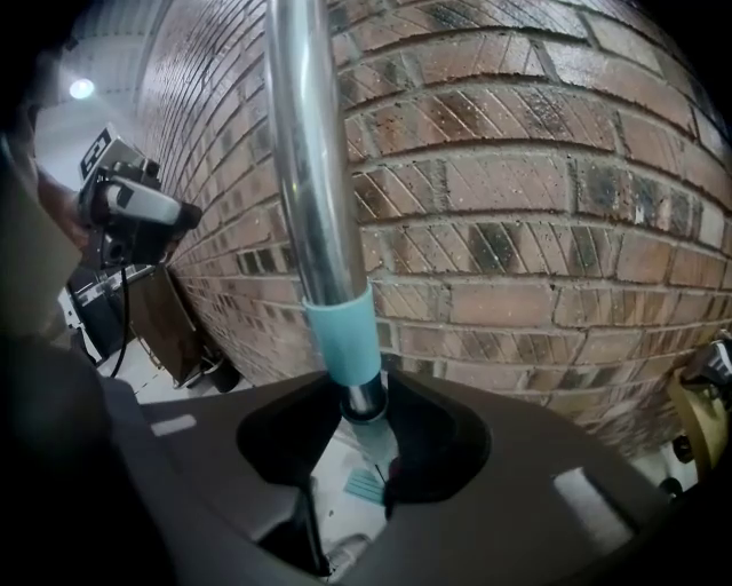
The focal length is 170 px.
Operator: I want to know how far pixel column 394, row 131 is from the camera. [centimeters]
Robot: 12.7 centimeters.
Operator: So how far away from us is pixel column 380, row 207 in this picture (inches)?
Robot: 6.6 inches.
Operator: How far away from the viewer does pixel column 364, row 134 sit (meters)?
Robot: 0.139 meters.
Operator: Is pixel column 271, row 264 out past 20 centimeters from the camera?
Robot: Yes.
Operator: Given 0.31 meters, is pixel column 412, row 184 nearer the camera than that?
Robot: Yes.
